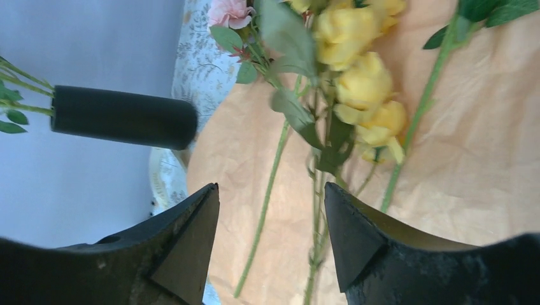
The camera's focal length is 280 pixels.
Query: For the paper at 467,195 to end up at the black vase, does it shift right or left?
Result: Left
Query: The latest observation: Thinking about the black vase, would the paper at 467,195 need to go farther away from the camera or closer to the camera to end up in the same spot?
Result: Farther
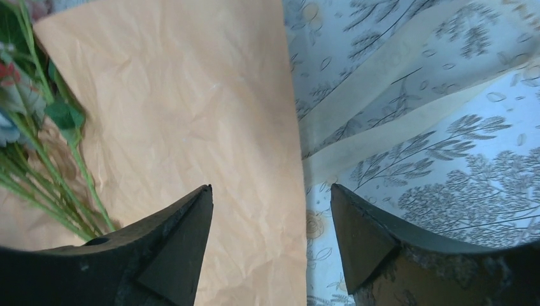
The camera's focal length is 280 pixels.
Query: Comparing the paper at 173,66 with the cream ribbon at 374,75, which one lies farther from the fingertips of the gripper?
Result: The paper
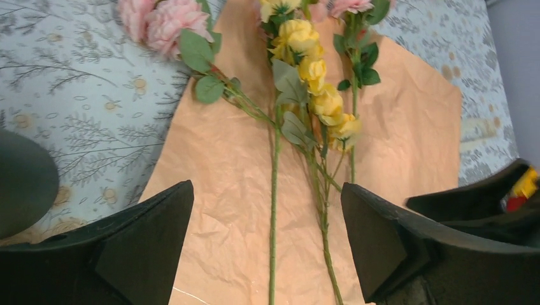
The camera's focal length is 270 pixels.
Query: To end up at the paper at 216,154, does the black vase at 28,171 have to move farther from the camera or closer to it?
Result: Farther
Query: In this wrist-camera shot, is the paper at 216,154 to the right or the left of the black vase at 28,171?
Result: Right
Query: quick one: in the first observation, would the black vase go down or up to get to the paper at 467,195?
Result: Down
